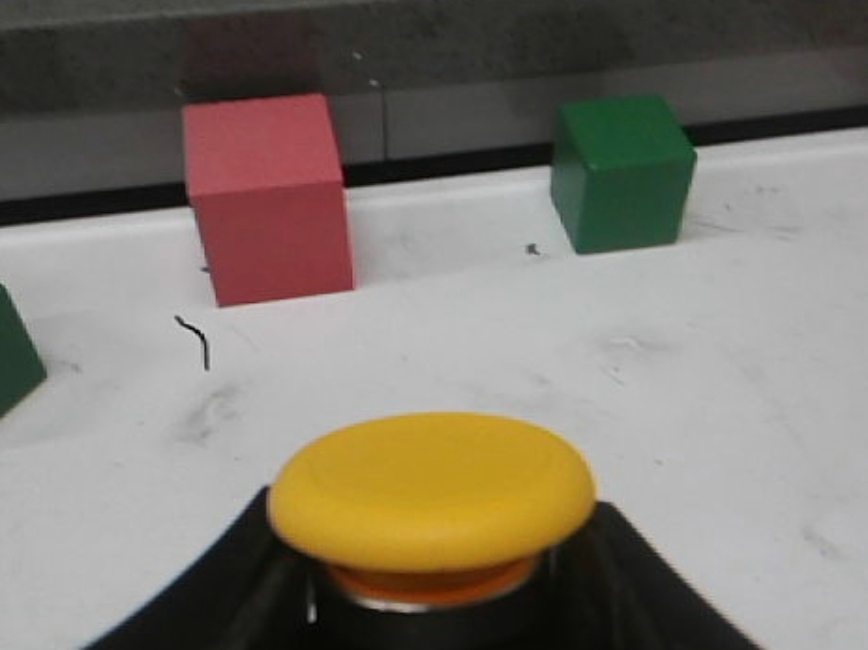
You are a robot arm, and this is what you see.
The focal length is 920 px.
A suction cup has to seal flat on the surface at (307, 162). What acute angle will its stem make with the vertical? ~2 degrees.
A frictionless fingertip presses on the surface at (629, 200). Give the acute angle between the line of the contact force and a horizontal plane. ~0 degrees.
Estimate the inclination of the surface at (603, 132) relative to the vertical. ~88 degrees.
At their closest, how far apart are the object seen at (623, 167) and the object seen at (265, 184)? ~97mm.
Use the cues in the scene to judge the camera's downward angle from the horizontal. ~46 degrees.
